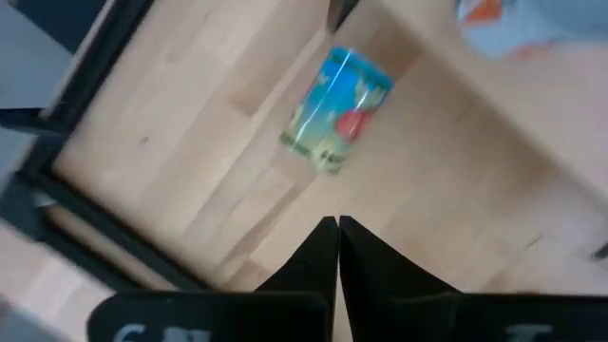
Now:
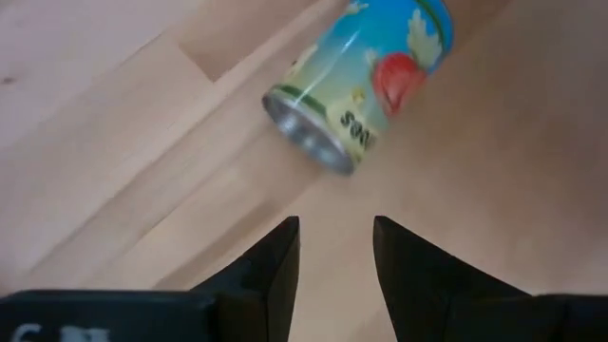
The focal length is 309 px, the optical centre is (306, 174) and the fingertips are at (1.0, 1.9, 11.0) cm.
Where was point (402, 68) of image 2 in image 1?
[353, 117]
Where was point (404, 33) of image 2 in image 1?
[352, 97]
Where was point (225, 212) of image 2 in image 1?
[272, 194]
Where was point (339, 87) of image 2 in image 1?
[316, 138]
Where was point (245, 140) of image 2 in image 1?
[276, 151]
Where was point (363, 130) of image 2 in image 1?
[335, 157]
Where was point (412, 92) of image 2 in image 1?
[367, 123]
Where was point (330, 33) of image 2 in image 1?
[308, 99]
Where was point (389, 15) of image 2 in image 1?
[341, 87]
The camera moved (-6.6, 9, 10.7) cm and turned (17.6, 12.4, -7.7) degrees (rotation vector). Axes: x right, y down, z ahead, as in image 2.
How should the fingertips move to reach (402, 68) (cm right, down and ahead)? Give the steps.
In image 1: (353, 117)
Lens distortion: small
With the camera's turn undone = (353, 117) rotated by (-17.6, -12.4, 7.7) degrees = (286, 215)
Shift in y = 215 - 68 = 147 px
Pixels from centre = 215 - 174 = 41 px
Depth = (focal length * move down - pixels from centre * move ahead) / shift = (309 * 9 - 41 * 10.7) / 147 = (2781 - 438.7) / 147 = 2342.3 / 147 = 15.9 cm
Right of the camera = (x - centre x) * depth / focal length = (402 - 306) * 15.9 / 309 = 4.9 cm
Down from the camera = (y - centre y) * depth / focal length = (68 - 174) * 15.9 / 309 = -5.5 cm
From the fingertips = (right, down, depth) - fingertips = (4.9, -5.5, 15.9) - (1.0, 1.9, 11.0) = (3.9, -7.4, 4.9) cm
Would closing now pinch that exact spot? no
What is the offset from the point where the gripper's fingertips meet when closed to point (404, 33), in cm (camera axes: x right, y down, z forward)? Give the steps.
In image 1: (352, 97)
Lens distortion: small
With the camera's turn undone = (352, 97) rotated by (-17.6, -12.4, 7.7) degrees = (287, 196)
Shift in y = 196 - 33 = 163 px
Pixels from centre = 196 - 174 = 22 px
Depth = (focal length * move down - pixels from centre * move ahead) / shift = (309 * 9 - 22 * 10.7) / 163 = (2781 - 235.4) / 163 = 2545.6 / 163 = 15.6 cm
Right of the camera = (x - centre x) * depth / focal length = (404 - 306) * 15.6 / 309 = 4.9 cm
Down from the camera = (y - centre y) * depth / focal length = (33 - 174) * 15.6 / 309 = -7.1 cm
From the fingertips = (right, down, depth) - fingertips = (4.9, -7.1, 15.6) - (1.0, 1.9, 11.0) = (3.9, -9.0, 4.6) cm
Would closing now pinch that exact spot? no
